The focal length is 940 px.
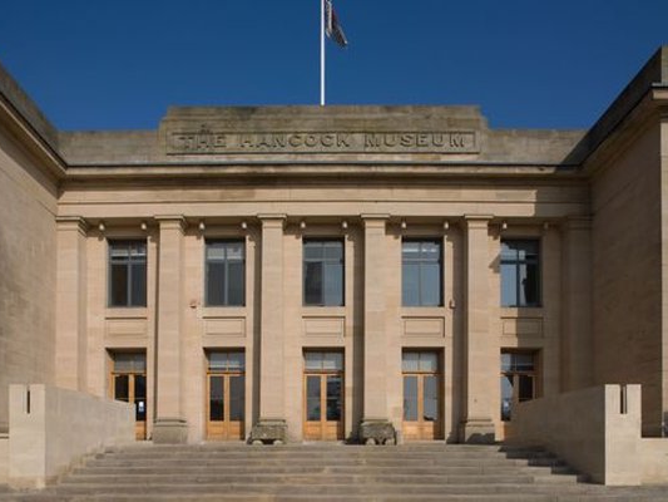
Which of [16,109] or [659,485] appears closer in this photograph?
[659,485]

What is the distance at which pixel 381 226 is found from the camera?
2843 cm

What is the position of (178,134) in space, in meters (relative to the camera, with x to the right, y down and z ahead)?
(-4.75, -3.55, 28.79)

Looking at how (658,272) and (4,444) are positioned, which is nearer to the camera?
(4,444)

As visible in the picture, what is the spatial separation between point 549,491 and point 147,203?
1522 centimetres

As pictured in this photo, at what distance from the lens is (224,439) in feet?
93.8

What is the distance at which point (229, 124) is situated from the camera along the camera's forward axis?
94.6 feet

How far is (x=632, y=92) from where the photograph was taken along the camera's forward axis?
24898 millimetres

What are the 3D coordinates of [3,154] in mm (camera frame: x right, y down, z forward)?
(-8449, -2448, 23973)

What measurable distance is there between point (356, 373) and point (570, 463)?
9.44 meters

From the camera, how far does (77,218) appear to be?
28264mm

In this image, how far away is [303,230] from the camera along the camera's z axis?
29.0m

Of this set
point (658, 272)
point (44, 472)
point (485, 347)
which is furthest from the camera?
point (485, 347)

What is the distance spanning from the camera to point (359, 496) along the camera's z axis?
1845 centimetres

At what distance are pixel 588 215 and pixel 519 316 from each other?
12.1ft

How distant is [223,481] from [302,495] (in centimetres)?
181

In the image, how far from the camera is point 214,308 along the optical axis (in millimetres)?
28878

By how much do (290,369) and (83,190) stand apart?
8.32 metres

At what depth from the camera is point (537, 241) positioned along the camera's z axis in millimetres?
29504

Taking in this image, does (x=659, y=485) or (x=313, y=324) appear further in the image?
(x=313, y=324)

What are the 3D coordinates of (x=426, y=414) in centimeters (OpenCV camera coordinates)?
(283, 499, 2882)

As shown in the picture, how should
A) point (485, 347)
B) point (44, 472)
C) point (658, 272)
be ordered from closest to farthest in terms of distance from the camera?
point (44, 472) → point (658, 272) → point (485, 347)

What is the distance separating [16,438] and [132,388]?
10.7 metres
